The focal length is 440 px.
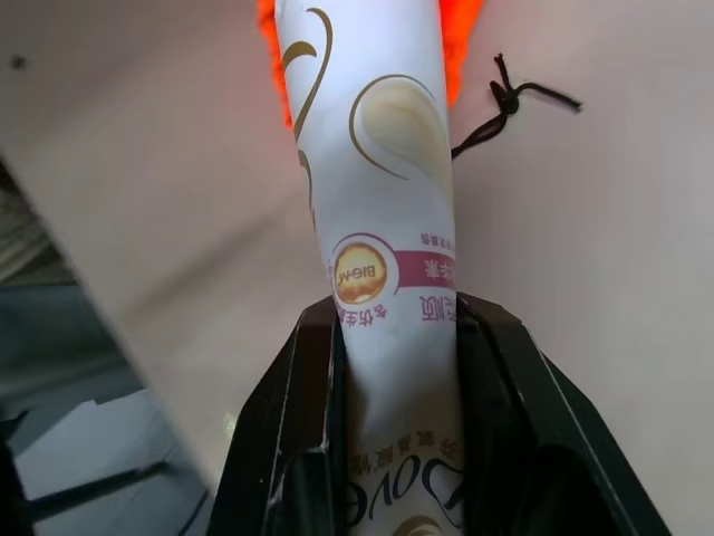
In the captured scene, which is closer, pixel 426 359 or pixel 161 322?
pixel 426 359

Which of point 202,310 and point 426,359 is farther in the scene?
point 202,310

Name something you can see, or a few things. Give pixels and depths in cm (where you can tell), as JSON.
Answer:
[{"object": "white tube", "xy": [379, 202], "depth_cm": 7.3}, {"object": "orange pouch", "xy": [464, 29]}]

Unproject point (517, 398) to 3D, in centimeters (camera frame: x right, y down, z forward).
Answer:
(2.3, 1.8, 6.1)

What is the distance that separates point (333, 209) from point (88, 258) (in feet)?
0.437

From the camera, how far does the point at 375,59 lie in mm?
77

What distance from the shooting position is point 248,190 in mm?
170

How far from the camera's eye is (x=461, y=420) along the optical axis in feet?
0.237

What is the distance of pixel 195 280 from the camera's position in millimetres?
160

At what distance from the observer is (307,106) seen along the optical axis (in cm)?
8.2

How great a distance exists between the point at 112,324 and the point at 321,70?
0.413 feet

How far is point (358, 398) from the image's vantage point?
6.9 cm

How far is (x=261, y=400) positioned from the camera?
63mm

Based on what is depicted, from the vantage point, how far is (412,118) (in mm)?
77

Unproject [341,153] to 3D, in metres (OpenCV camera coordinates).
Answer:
(-0.002, -0.020, 0.076)

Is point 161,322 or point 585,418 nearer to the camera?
point 585,418
